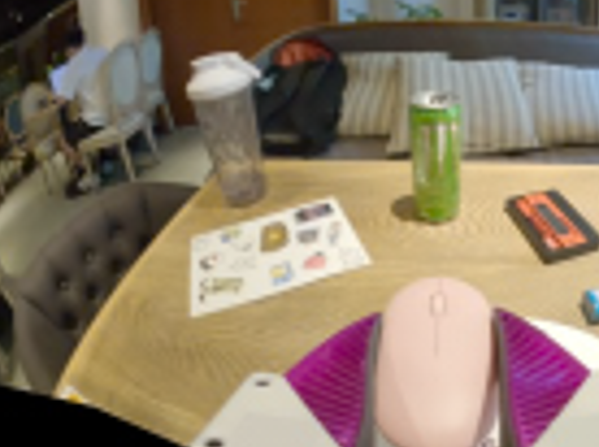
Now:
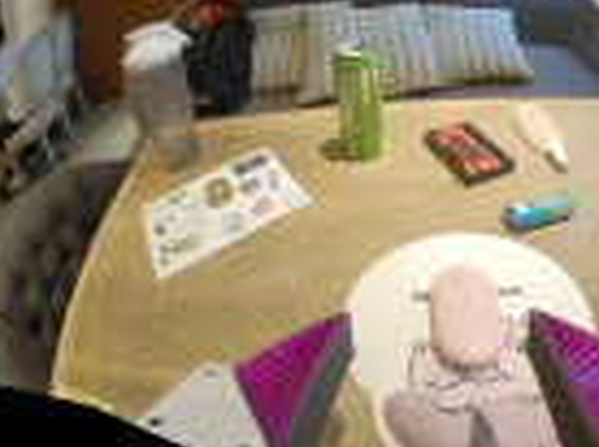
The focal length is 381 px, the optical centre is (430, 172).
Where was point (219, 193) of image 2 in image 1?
[274, 237]
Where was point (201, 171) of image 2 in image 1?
[263, 211]
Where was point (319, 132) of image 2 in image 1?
[392, 187]
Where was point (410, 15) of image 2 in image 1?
[506, 70]
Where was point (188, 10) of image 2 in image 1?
[280, 46]
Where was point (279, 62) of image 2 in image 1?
[370, 109]
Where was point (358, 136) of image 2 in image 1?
[431, 196]
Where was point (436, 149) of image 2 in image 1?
[517, 218]
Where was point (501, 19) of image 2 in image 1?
[598, 79]
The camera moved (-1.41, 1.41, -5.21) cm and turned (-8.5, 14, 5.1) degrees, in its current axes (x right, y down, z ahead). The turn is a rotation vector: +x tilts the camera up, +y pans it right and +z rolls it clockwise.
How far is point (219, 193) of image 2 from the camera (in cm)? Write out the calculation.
Same point in image 1: (274, 237)
Lens distortion: too large to triangulate
Estimated depth ≈ 44.2 cm
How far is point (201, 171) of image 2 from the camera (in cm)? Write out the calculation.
Same point in image 1: (263, 211)
Lens distortion: too large to triangulate
Estimated depth ≈ 47.6 cm
